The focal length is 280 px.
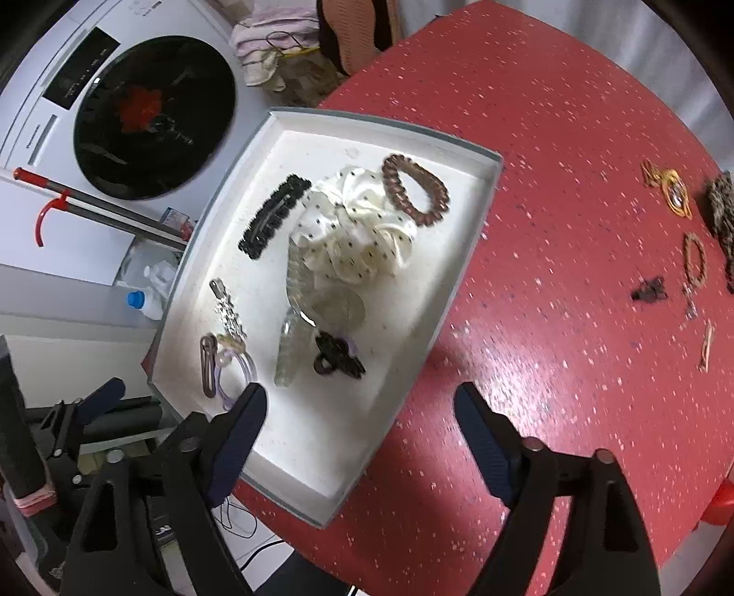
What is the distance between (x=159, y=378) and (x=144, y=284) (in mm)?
786

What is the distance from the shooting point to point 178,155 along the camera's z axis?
2.008 ft

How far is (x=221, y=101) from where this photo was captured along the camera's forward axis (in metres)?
0.58

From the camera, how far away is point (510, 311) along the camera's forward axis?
17.8 centimetres

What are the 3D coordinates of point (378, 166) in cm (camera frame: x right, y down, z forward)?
(1.6, -11.9, 20.7)

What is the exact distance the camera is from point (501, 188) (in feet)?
0.61

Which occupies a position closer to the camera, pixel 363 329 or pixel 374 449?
pixel 374 449

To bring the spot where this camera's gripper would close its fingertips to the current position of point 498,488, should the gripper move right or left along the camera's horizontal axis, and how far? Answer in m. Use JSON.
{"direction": "right", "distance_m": 0.041}

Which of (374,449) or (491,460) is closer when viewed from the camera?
(491,460)

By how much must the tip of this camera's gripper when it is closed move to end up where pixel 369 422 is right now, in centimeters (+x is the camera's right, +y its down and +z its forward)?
(0.6, 4.1, 6.4)

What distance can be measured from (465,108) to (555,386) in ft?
0.81

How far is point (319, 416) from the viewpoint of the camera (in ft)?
0.66

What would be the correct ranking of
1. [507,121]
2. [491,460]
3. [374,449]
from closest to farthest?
[491,460] → [374,449] → [507,121]

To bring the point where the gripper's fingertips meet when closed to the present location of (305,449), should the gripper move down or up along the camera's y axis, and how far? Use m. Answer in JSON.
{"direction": "down", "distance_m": 0.070}

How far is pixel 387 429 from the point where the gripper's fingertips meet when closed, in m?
0.05

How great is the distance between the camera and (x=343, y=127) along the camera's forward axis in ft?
0.67

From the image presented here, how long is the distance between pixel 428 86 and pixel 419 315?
229 mm

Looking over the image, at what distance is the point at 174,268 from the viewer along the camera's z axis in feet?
2.51

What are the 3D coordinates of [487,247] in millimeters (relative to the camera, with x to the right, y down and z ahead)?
(93, -48, 186)

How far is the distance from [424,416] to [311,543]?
16.7 centimetres

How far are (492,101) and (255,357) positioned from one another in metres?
0.32

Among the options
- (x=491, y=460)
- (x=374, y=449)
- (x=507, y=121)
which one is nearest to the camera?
(x=491, y=460)

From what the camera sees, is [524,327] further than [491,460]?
Yes

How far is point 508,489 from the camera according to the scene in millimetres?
61

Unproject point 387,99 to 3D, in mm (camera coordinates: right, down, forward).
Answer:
(28, -208, 216)

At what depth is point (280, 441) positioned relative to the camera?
0.684ft

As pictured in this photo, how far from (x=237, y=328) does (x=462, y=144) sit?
0.741 ft
